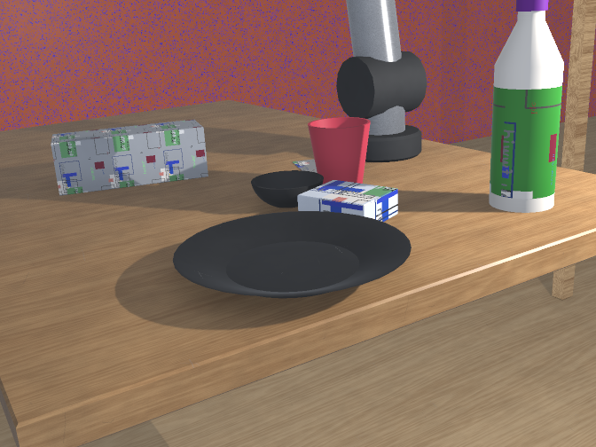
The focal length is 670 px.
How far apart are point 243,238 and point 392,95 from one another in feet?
1.271

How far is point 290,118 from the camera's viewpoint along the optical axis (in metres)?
1.339

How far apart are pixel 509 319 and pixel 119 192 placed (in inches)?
59.22

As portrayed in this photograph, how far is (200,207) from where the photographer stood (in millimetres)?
782

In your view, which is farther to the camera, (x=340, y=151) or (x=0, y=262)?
(x=340, y=151)

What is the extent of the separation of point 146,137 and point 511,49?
465mm

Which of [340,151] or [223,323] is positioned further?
[340,151]

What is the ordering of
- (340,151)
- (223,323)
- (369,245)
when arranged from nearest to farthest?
(223,323), (369,245), (340,151)

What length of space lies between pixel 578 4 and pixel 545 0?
139.8cm

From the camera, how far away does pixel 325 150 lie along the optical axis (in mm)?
803

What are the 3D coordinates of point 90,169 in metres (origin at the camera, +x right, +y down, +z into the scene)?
(-0.270, -0.070, 0.870)

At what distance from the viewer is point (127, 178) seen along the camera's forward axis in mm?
888

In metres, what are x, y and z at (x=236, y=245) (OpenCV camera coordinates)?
(-0.058, 0.020, 0.632)

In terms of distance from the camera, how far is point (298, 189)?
0.735 m

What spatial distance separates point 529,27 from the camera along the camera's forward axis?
664mm

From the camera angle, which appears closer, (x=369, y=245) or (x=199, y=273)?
(x=199, y=273)

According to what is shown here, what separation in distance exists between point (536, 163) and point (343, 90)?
0.353 meters

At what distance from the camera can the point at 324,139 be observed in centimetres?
79.7

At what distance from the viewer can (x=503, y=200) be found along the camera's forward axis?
713 mm

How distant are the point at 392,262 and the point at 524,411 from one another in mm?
1223

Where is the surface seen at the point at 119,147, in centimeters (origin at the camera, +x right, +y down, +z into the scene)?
(-23.4, -9.9, 87.3)

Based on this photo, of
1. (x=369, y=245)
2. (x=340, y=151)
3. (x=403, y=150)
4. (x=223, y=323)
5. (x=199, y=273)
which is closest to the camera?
(x=223, y=323)

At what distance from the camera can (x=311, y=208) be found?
702 millimetres
